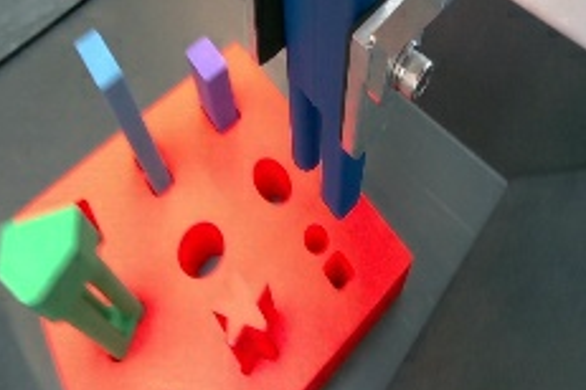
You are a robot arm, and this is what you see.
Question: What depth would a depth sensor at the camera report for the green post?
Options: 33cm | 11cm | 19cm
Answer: 19cm

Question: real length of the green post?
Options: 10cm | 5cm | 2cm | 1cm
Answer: 10cm

